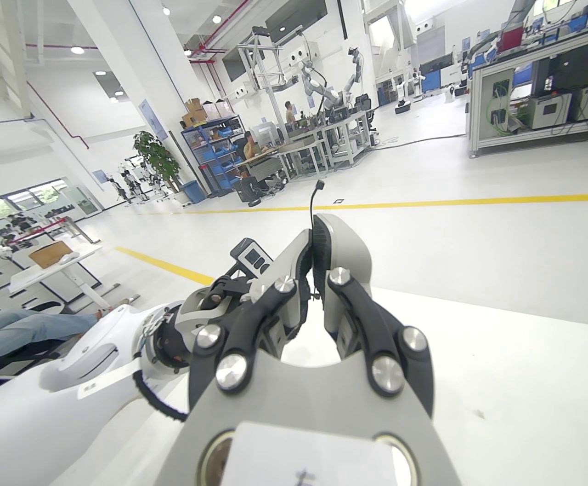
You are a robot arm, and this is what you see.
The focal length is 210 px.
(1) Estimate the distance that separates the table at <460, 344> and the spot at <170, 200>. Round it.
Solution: Best guess: 732 cm.
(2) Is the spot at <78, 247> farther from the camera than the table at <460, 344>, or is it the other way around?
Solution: I'd go with the spot at <78, 247>.
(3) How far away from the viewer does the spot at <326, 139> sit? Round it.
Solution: Looks like 378 cm.
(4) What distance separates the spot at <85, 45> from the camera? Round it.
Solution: It's 482 cm away.
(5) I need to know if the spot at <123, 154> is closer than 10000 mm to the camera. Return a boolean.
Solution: True
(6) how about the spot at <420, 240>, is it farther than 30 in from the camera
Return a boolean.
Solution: True
